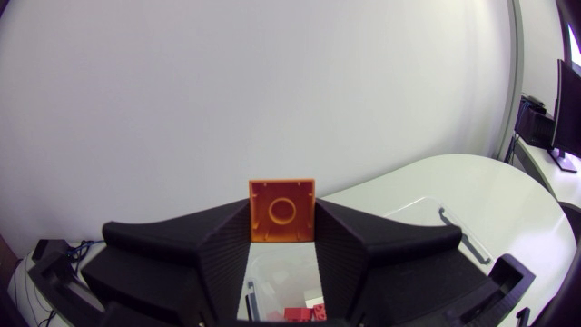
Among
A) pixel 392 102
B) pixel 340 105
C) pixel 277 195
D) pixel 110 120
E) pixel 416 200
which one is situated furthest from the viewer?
pixel 392 102

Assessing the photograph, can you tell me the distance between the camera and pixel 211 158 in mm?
420

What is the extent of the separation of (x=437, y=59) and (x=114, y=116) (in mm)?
878

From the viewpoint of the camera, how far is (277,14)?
328 mm

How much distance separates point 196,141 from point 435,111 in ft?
2.41

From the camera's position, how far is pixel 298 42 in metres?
0.36

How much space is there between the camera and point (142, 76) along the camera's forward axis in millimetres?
305

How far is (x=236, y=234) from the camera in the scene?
73 mm

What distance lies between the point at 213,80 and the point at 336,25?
0.27 m

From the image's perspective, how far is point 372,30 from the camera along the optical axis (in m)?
0.39

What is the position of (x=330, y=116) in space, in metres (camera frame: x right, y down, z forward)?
(0.112, -0.072, 0.457)

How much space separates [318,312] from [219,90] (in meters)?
0.41

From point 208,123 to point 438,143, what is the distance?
2.627 feet

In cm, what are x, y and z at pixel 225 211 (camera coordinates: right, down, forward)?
(-2.2, 2.5, 7.5)

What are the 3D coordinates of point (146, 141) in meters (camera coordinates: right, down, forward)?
(-0.280, -0.014, 0.360)

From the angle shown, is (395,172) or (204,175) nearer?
(204,175)

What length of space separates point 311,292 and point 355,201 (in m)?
0.30

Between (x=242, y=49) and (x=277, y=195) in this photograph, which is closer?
(x=277, y=195)

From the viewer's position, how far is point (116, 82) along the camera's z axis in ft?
0.95

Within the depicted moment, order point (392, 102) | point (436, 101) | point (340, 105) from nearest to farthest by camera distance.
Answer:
point (340, 105) → point (392, 102) → point (436, 101)

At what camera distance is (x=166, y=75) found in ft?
1.05

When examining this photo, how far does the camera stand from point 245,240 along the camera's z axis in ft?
0.28

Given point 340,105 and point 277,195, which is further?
point 340,105
